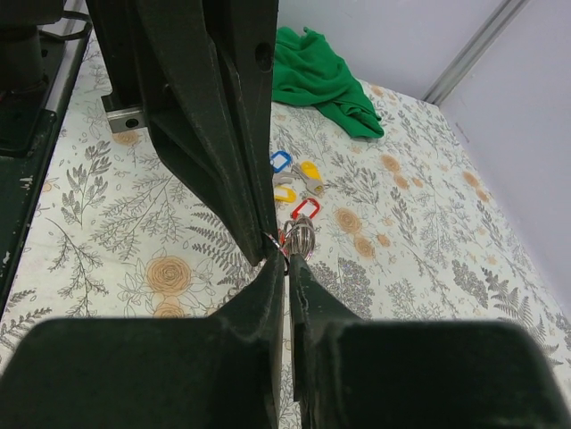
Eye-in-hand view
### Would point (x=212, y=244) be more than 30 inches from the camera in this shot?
No

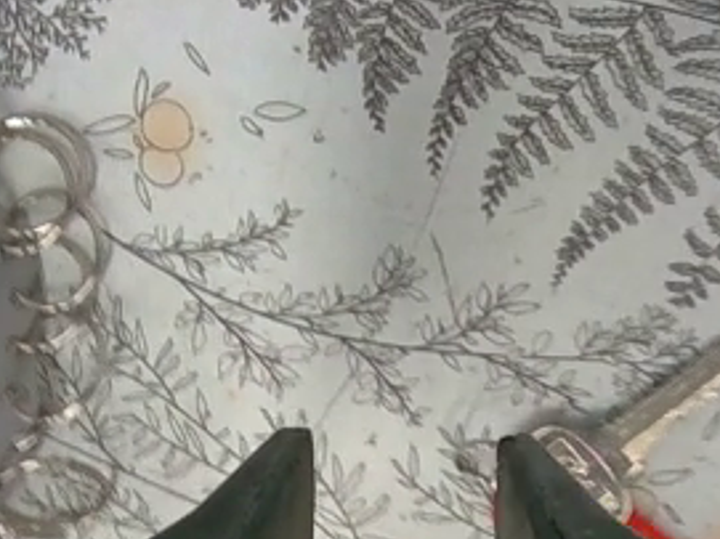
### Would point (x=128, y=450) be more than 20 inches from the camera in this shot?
No

